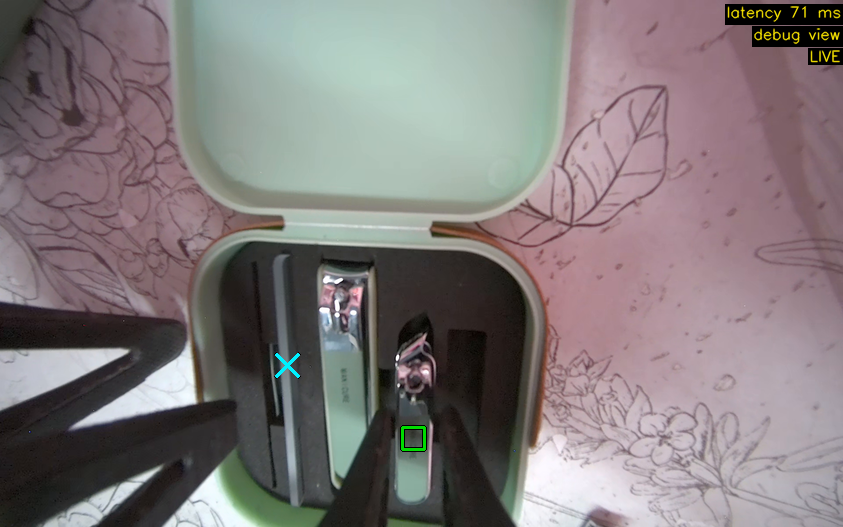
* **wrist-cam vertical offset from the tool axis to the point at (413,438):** Down 11 mm.
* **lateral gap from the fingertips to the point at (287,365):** Left 44 mm.
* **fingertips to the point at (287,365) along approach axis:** 11 mm.
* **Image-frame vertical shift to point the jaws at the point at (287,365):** Up.
